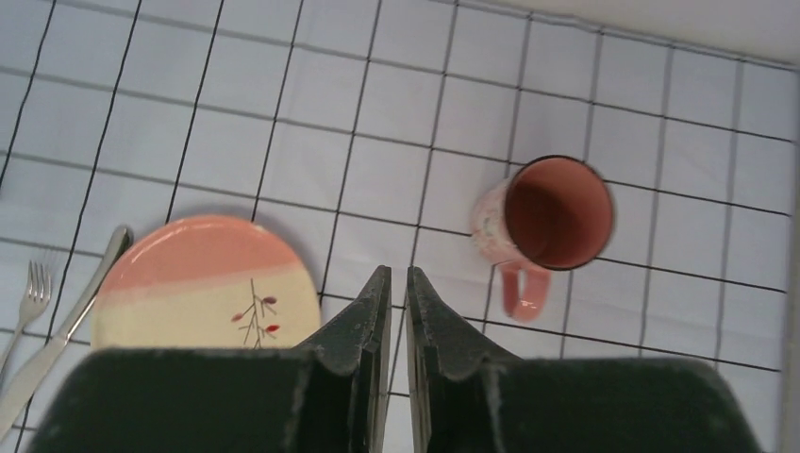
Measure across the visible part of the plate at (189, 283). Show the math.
Physical size ≈ 19.4 cm
Edge pixels: (102, 282), (311, 281)
Apparent size = √((311 − 102)² + (282 − 281)²) = 209 px
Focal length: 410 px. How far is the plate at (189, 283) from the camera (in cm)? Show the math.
Distance = focal length × physical size ÷ apparent size = 410 × 19.4 ÷ 209 = 38.1 cm
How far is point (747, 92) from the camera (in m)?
0.452
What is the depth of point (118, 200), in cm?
40.0
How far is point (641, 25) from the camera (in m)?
0.441
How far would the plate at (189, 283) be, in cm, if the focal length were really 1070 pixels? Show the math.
Distance = focal length × physical size ÷ apparent size = 1070 × 19.4 ÷ 209 = 99.3 cm
